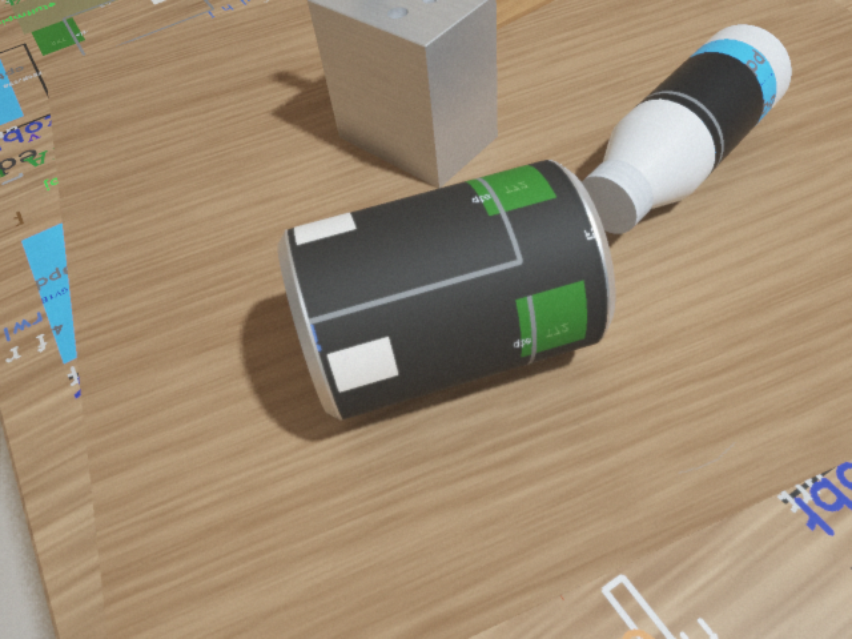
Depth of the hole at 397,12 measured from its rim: 5 mm
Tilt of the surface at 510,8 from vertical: 89 degrees
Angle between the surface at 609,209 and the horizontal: 90 degrees
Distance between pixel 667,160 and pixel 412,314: 144 mm
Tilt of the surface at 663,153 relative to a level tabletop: 37 degrees
